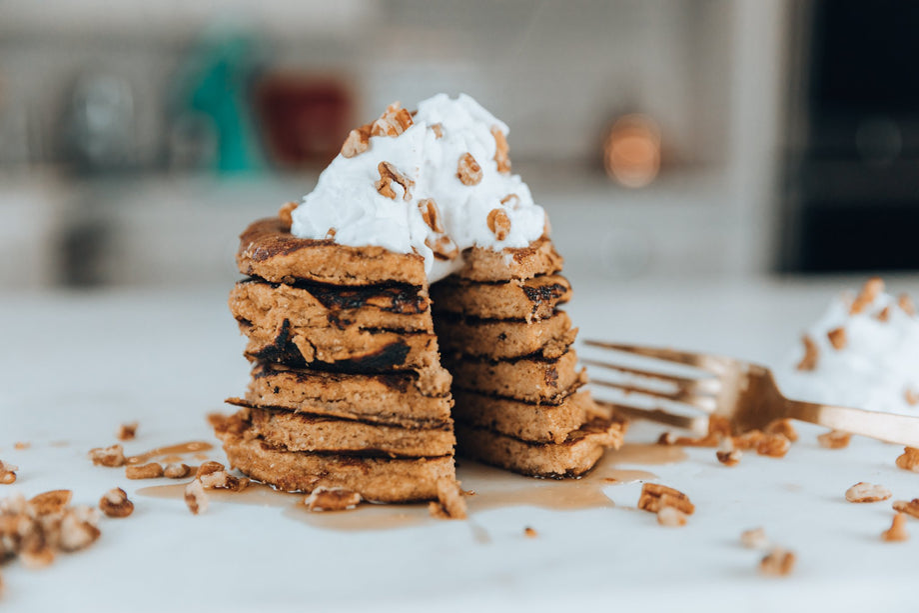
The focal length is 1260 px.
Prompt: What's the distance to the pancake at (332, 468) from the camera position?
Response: Close to 35.8 centimeters.

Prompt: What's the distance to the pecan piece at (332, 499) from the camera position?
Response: Close to 34.1 centimeters.

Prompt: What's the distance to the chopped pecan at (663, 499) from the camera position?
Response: Close to 33.8 centimeters.

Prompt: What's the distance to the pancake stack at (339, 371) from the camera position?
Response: Close to 35.8 centimeters.

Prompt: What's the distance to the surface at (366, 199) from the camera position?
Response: Close to 36.1 centimeters.

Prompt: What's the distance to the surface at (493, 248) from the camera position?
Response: Close to 38.0 centimeters.

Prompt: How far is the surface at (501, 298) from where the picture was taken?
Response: I'd estimate 37.9 centimeters.

